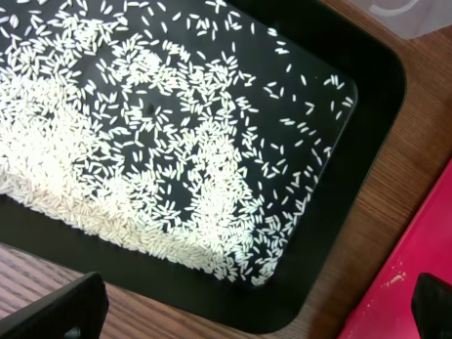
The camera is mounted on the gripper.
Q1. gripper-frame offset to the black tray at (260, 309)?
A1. 0.1cm left, 9.6cm down, 7.7cm forward

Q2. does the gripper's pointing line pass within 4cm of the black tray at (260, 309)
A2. no

